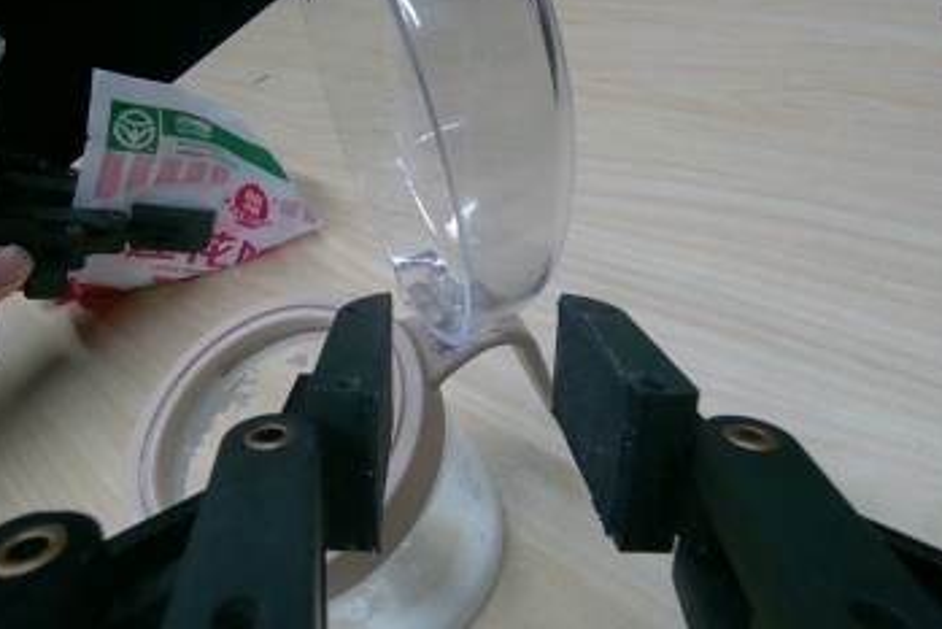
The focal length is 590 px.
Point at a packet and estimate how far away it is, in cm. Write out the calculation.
Pixel: (192, 166)
Edge pixels: (80, 180), (301, 194)
Size in the image = sqrt((301 - 80)^2 + (194 - 180)^2) = 221 px
Real size: about 10.4 cm
Distance from the camera = focal length * real size / size in the image = 590 * 10.4 / 221 = 27.8 cm
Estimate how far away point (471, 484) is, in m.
0.204
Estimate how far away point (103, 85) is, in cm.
25.3
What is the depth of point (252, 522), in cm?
5.5
